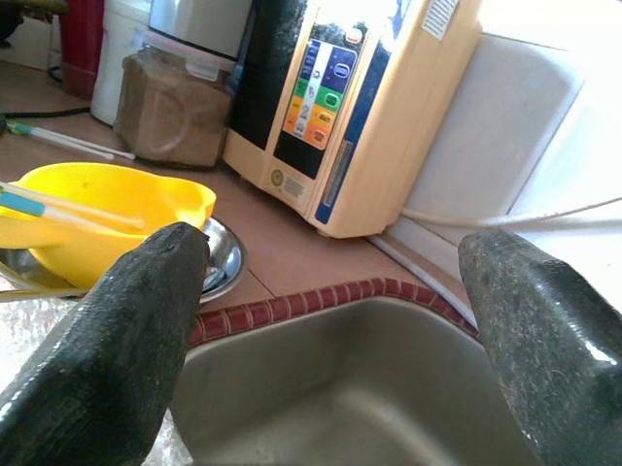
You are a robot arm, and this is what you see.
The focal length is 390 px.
Operator: Which is closer to the camera if you compare point (26, 199) and point (592, 221)? Tell me briefly.
Robot: Should be point (26, 199).
Operator: Please tell me the depth of point (102, 15) as seen from the camera. Answer in a sentence.
Robot: The depth is 58.5 centimeters.
Operator: Report the depth value at point (420, 221). Tell me briefly.
Robot: 50.9 centimeters.
Operator: How far does point (208, 31) lie from the point of view of this shot? Answer in a sentence.
Robot: It's 45.9 centimeters away.
Operator: What depth would a depth sensor at the camera report for point (597, 246)? Answer in a sentence.
Robot: It's about 38.1 centimeters away.
Operator: i need the depth for point (28, 374)
Tell me briefly.
Robot: Approximately 5.3 centimeters.
